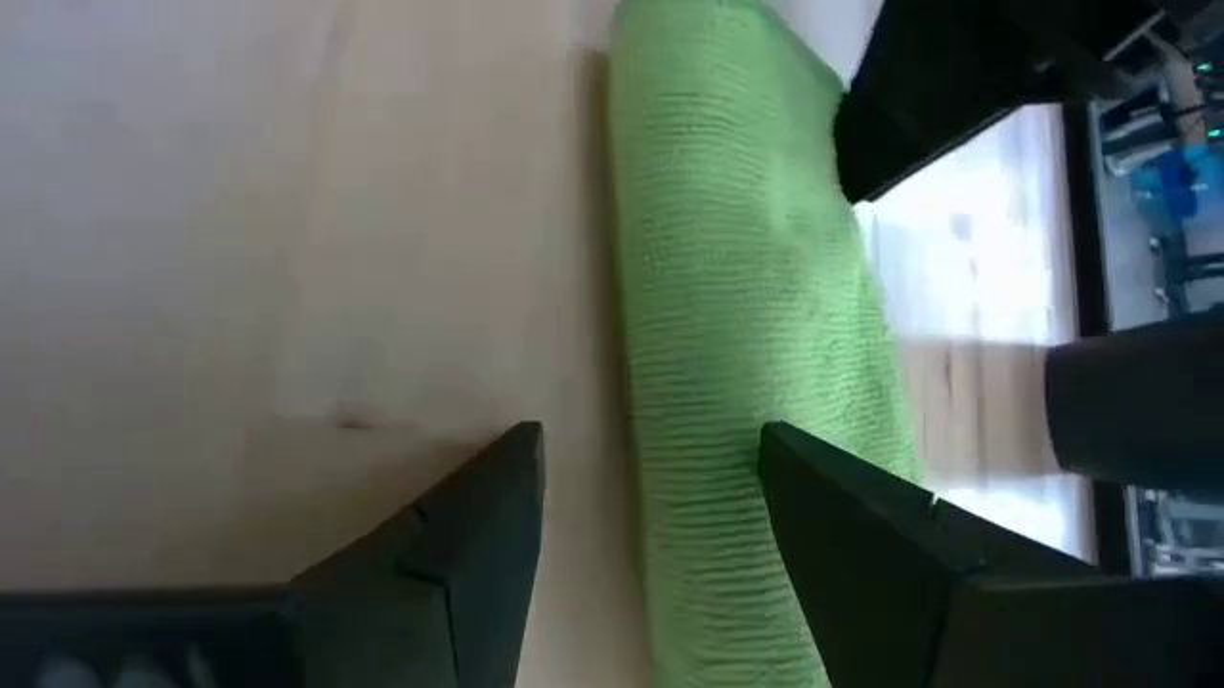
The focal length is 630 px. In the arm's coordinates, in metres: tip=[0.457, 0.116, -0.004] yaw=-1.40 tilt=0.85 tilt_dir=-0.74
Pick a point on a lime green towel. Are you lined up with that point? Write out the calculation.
Lime green towel: pixel (758, 346)
Spot straight below the gripper: (668, 449)
Offset right in the image ≈ 0.013 m
Offset up in the image ≈ 0.018 m
Image right, in the arm's axes = (cos(yaw), sin(yaw)) = (cos(-1.40), sin(-1.40)) = (0.170, -0.985)
Image up, in the arm's axes = (-sin(yaw), cos(yaw)) = (0.985, 0.170)
Move = offset right × image right + offset up × image up = 0.013 × (0.170, -0.985) + 0.018 × (0.985, 0.170) = (0.020, -0.010) m
Target = tip + move = (0.457, 0.116) + (0.020, -0.010) = (0.477, 0.106) m
Length of the move = √(0.020² + (-0.010)²) = 0.022 m
Lined up (within 0.02 m)? 0.022 ≥ 0.02, so no
